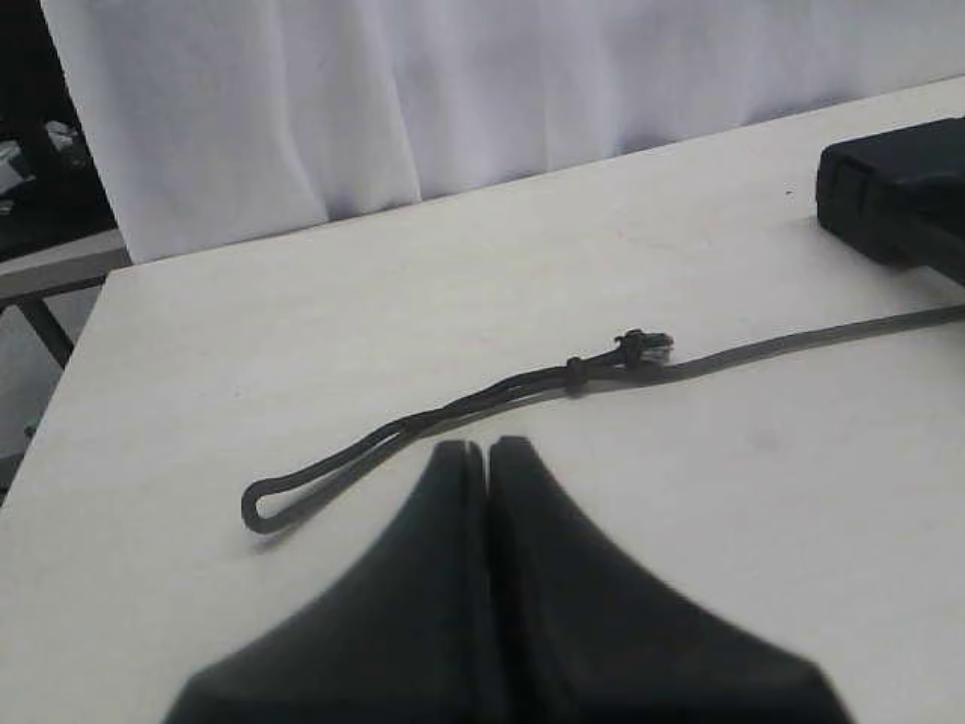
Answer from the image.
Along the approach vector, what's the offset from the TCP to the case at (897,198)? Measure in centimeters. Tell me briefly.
About 34.2 cm.
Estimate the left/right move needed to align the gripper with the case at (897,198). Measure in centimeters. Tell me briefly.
Roughly 24.6 cm to the right for the case at (897,198).
